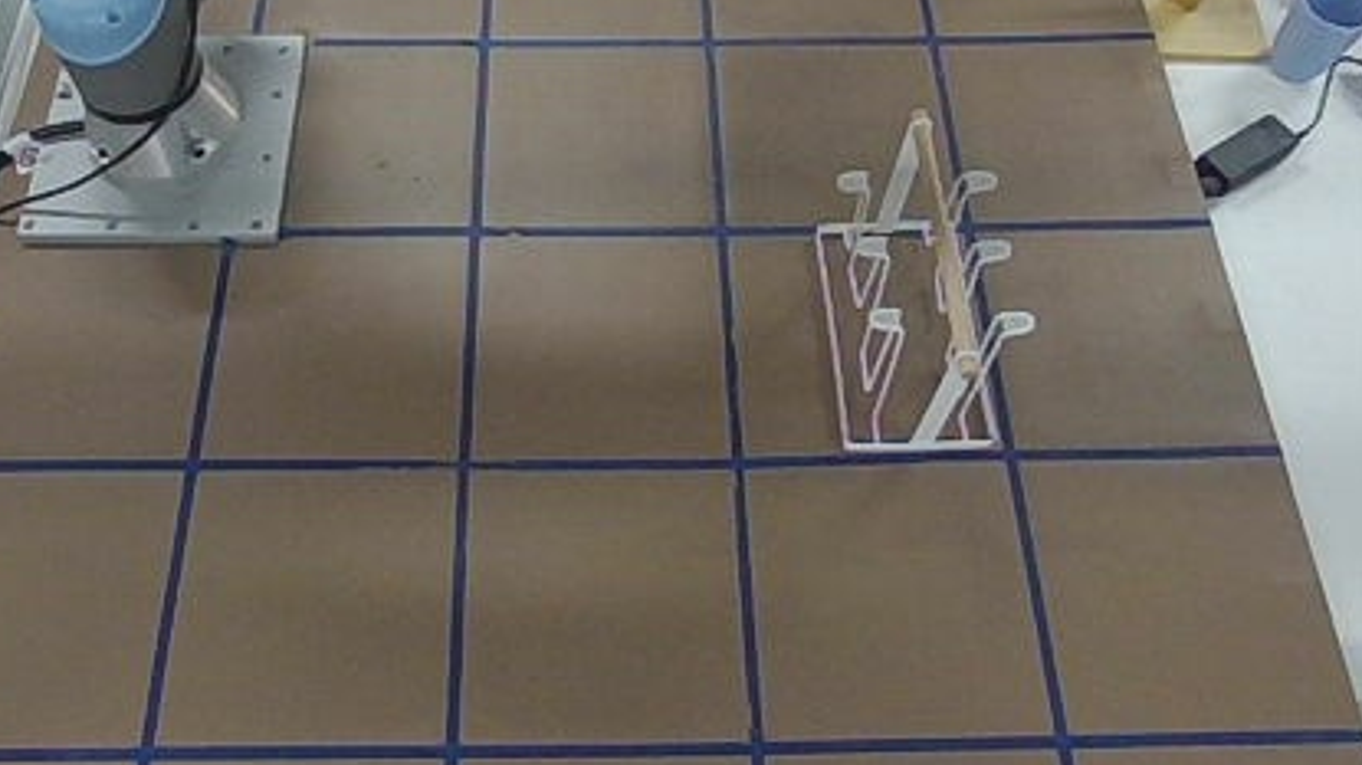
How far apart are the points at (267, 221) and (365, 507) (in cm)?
31.3
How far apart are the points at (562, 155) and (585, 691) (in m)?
0.527
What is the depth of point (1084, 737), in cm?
94.5
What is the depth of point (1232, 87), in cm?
135.8
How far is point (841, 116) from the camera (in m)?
1.251
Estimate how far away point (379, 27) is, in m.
1.311
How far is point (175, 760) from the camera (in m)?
0.946
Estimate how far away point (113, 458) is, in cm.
106.5
